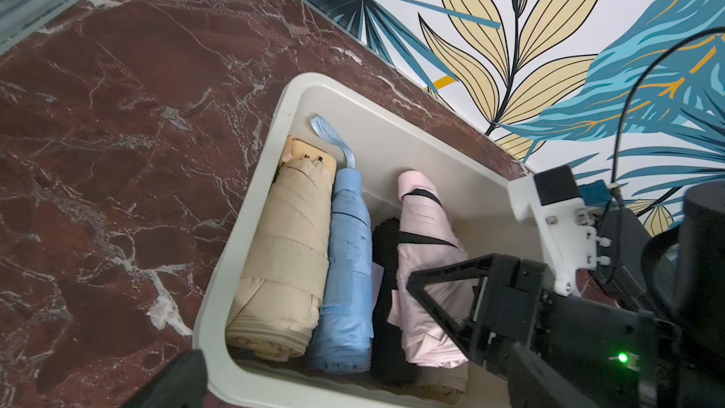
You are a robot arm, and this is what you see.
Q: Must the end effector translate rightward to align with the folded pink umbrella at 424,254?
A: Yes.
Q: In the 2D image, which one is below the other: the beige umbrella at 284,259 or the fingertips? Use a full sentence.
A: In the 2D image, the fingertips are below the beige umbrella at 284,259.
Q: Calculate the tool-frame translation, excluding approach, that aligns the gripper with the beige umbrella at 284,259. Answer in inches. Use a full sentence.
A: The in-plane displacement from the gripper axis to the beige umbrella at 284,259 amounts to 2.0 in to the left and 2.3 in down.
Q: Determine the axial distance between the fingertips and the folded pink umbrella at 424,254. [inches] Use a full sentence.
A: Looking down the gripper's axis, the fingertips are behind the folded pink umbrella at 424,254 by 6.2 in.
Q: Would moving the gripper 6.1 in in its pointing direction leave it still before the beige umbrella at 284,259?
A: No.
